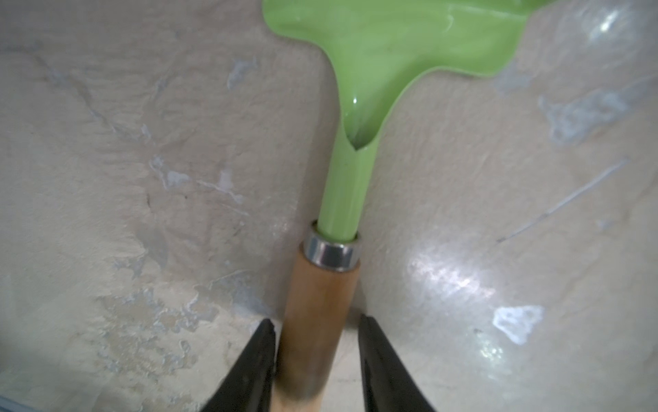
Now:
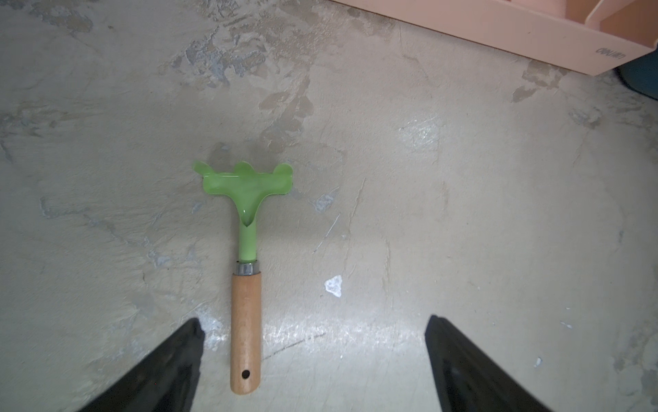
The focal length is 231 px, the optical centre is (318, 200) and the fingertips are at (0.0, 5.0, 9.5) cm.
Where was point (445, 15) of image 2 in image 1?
out of view
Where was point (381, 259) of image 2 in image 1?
out of view
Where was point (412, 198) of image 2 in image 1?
out of view
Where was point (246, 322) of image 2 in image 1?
[310, 360]
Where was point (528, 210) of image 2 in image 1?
out of view
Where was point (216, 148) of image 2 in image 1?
out of view
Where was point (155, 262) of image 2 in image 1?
[163, 178]
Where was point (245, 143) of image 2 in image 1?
out of view
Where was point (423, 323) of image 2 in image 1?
out of view
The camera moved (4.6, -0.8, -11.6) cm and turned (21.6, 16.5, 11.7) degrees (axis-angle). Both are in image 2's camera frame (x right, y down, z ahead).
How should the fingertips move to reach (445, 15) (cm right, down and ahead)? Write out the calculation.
Match in image 1: out of view, so can't triangulate
Depth ≈ 21.4 cm
Right of the camera ≈ 11.8 cm
Down from the camera ≈ -16.1 cm
Offset = (right, down, depth) - fingertips = (11.8, -16.1, 21.4) - (0.0, 5.0, 9.5) = (11.8, -21.1, 11.9) cm
Between the fingers? no
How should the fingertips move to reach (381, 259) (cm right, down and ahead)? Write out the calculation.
Match in image 1: out of view, so can't triangulate
Depth ≈ 21.0 cm
Right of the camera ≈ 5.7 cm
Down from the camera ≈ 5.0 cm
Offset = (right, down, depth) - fingertips = (5.7, 5.0, 21.0) - (0.0, 5.0, 9.5) = (5.7, 0.0, 11.5) cm
Between the fingers? no
